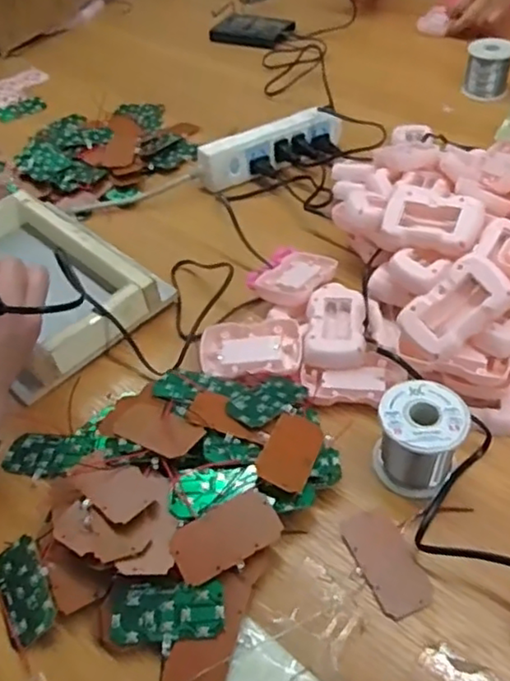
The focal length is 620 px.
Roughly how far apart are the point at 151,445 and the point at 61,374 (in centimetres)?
14.6

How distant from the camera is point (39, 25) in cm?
116.5

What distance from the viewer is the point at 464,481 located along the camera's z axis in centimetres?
47.1

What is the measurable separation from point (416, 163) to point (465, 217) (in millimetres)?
130

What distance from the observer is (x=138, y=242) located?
2.363 ft

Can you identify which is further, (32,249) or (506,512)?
(32,249)

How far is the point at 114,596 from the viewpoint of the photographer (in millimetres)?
416

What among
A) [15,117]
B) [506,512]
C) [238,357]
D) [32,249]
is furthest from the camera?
[15,117]

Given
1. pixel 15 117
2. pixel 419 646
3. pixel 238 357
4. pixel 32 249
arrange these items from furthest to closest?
pixel 15 117, pixel 32 249, pixel 238 357, pixel 419 646

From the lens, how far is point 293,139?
2.533 ft

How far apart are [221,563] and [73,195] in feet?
1.710

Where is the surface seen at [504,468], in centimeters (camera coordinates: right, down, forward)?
(19.1, 9.8, 47.7)

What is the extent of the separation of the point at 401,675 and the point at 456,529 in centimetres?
10.6

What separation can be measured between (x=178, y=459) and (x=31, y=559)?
0.122 metres

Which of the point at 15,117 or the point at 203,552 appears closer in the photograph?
the point at 203,552

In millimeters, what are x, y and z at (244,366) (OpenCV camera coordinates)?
(-9, 22, 541)

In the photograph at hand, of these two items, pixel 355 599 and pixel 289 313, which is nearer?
pixel 355 599

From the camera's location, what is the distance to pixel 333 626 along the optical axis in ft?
1.337

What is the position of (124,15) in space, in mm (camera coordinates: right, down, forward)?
(-244, -609, 1171)

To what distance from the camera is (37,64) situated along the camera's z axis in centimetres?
106.3

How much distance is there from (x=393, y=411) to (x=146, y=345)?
0.264 metres

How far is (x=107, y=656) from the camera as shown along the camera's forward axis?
15.90 inches

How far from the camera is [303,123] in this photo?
30.25 inches
